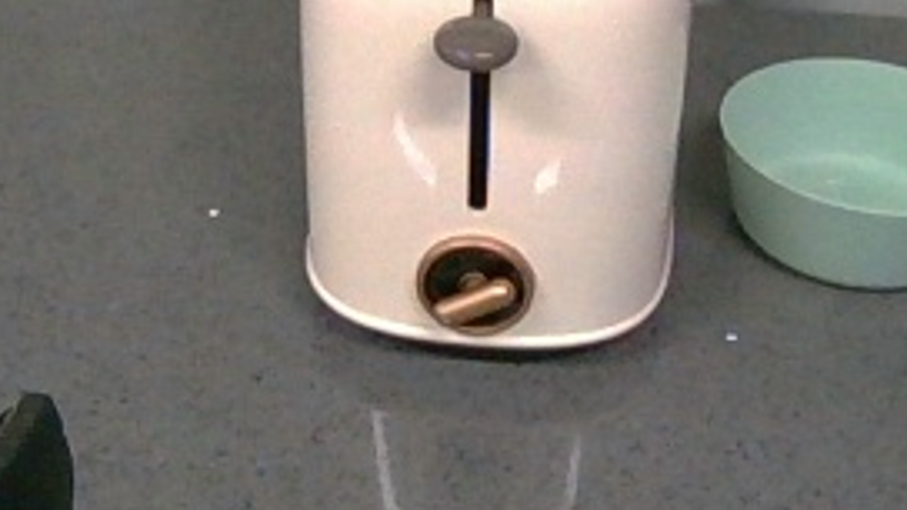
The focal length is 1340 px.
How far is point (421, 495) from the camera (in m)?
0.422
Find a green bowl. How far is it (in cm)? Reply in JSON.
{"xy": [875, 171], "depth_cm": 58.0}
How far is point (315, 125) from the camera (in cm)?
44.3
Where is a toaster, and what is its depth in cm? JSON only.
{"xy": [495, 28], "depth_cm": 38.5}
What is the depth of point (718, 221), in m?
0.557
